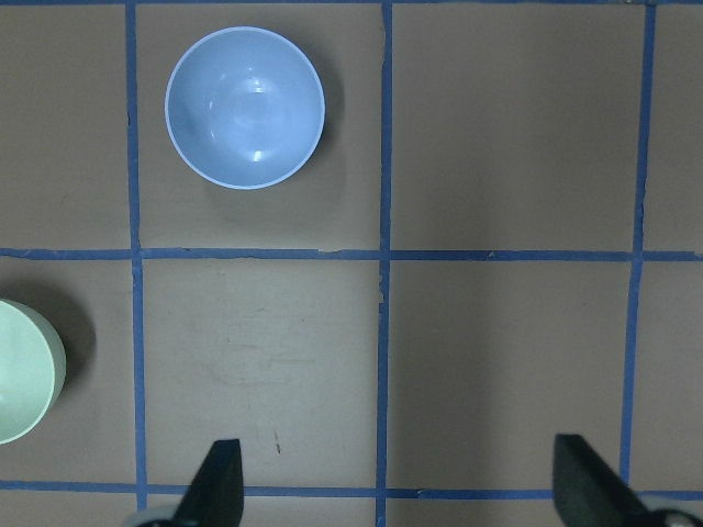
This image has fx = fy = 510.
Input: Estimate depth: point (234, 491). Roughly is fine. Say it as you would aloud.
Output: fourteen centimetres
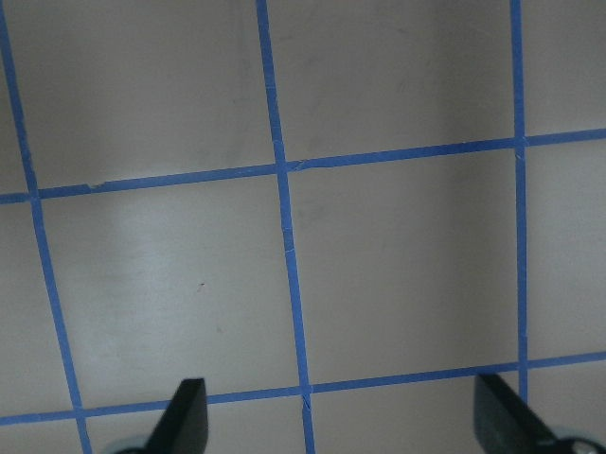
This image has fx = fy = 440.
Input: Estimate depth: point (233, 130). Roughly is fine. Say it as you would aloud.
Output: forty-three centimetres
